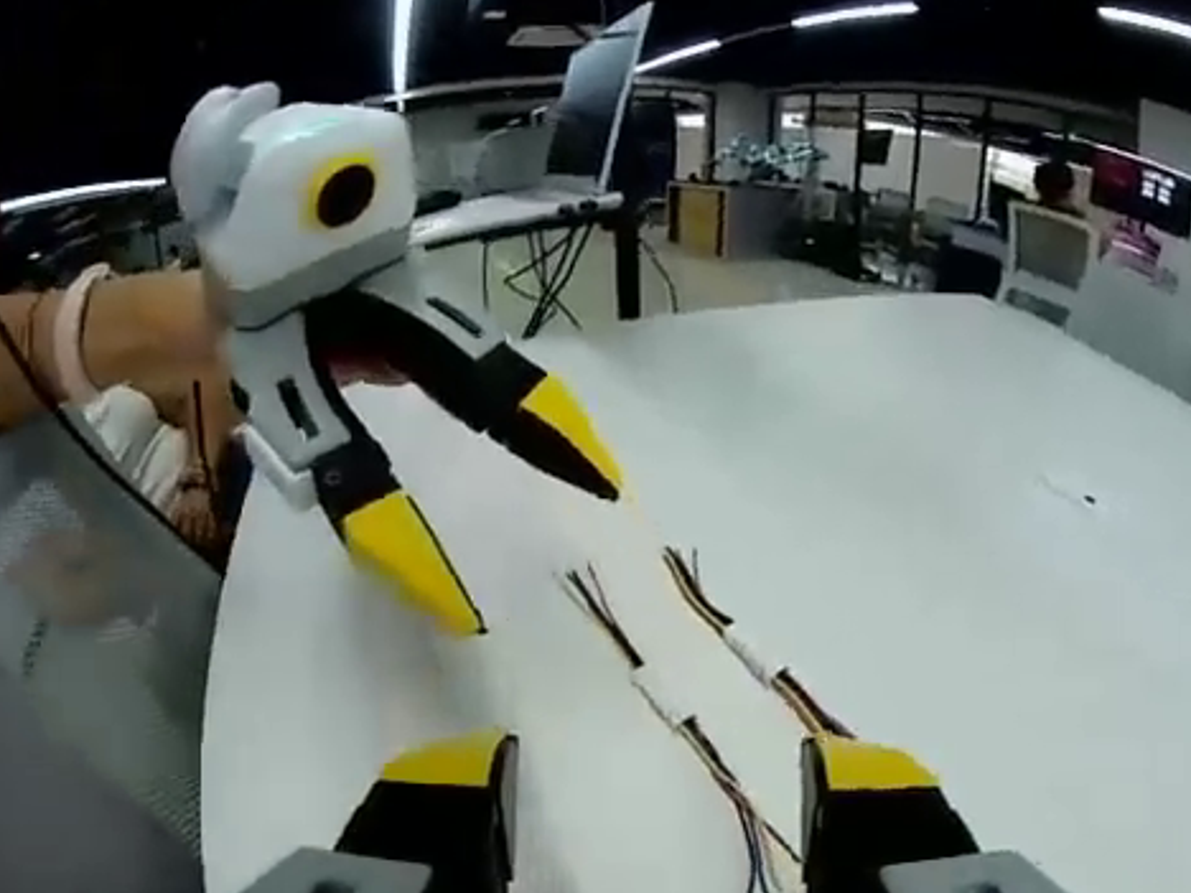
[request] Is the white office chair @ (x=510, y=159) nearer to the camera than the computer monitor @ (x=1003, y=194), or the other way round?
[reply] computer monitor
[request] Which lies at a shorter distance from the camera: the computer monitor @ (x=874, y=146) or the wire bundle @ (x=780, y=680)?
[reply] wire bundle
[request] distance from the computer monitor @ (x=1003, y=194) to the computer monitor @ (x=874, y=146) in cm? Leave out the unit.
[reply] 126.3
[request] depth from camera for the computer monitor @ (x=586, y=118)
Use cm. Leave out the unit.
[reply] 56.3
